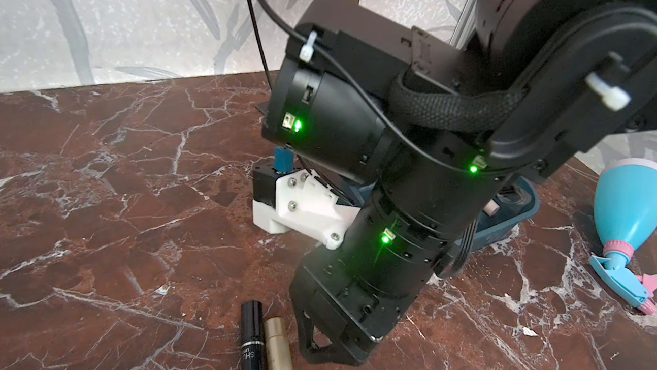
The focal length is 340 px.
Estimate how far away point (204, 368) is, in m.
0.29
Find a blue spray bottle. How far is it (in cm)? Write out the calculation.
Position in the image: (633, 182)
Edge pixels: (624, 159), (637, 308)
Size in pixels = √((637 − 624)² + (308 − 159)²) = 150 px
Physical size ≈ 21.0 cm
Depth = focal length × physical size ÷ size in pixels = 340 × 21.0 ÷ 150 = 47.6 cm
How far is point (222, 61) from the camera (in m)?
0.62
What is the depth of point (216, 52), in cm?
60.5
